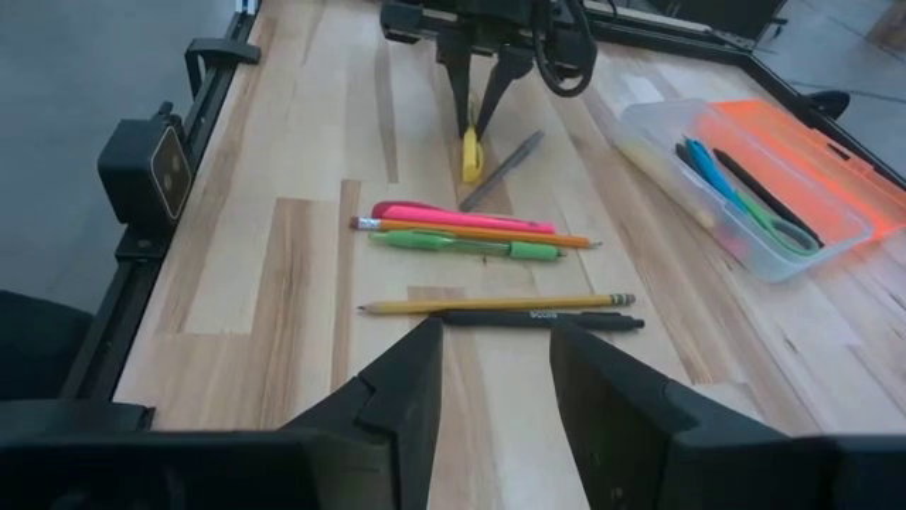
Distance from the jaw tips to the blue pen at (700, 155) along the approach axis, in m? 0.375
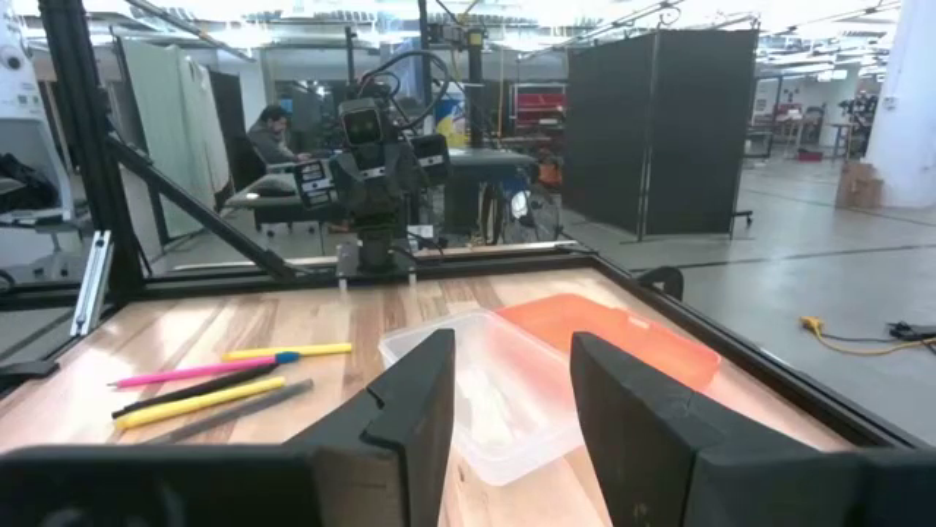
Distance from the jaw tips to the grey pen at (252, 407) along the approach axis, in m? 0.261
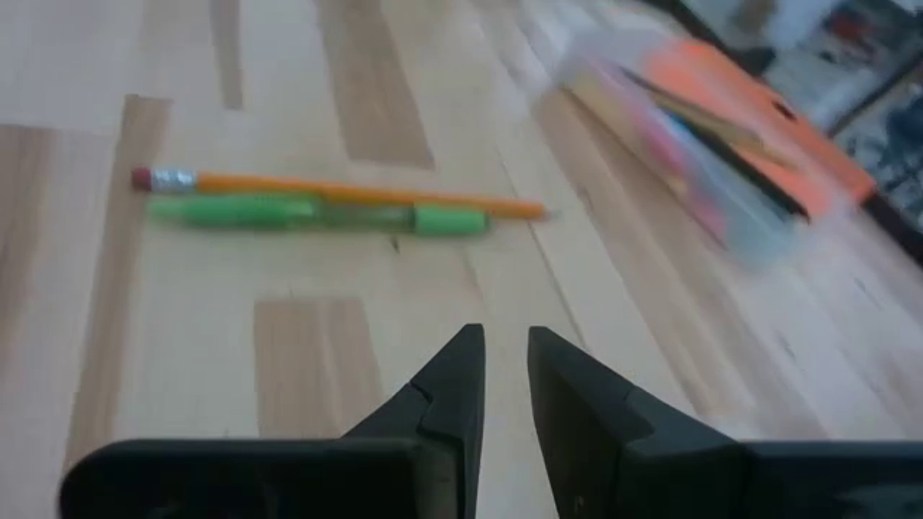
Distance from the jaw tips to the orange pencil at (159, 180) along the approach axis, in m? 0.068
